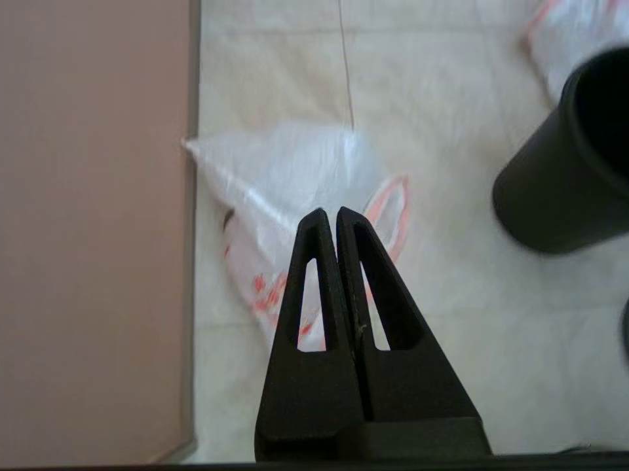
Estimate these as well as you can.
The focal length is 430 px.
(1) which one closer to camera, pixel column 566, row 417 or pixel column 246, row 23?
Solution: pixel column 566, row 417
(2) Can you tell how far pixel column 533, row 391 is from the camera?
Solution: ~69.8 cm
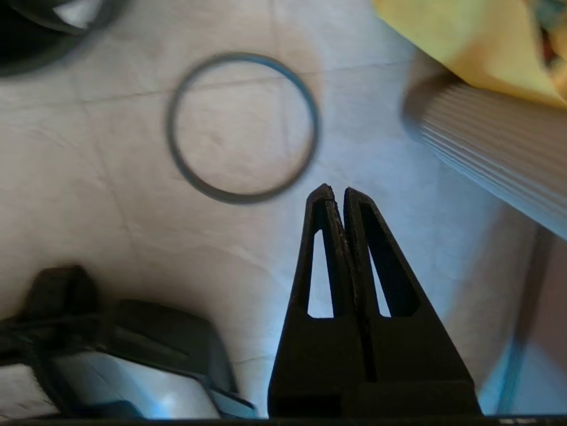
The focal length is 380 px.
(3) which one closer to camera, pixel column 400, row 25 or pixel column 168, row 167?
Solution: pixel column 400, row 25
(4) Can you tell how far pixel column 47, row 301 is from the camera?
Solution: ~59.8 cm
